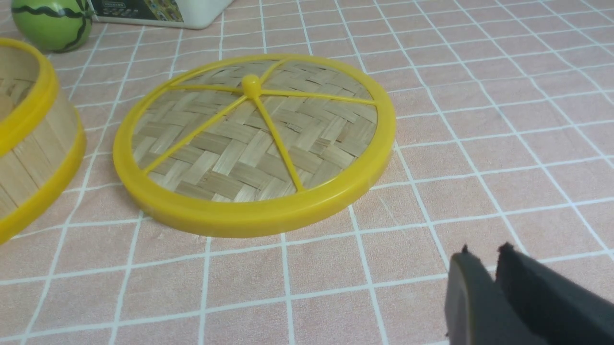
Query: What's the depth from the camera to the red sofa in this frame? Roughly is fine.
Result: not in frame
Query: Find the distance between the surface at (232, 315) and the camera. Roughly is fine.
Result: 25cm
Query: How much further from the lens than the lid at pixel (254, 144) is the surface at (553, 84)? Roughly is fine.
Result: 6cm
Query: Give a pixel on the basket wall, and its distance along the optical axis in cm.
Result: (29, 144), 31cm
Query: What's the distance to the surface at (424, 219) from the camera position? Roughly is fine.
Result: 29cm
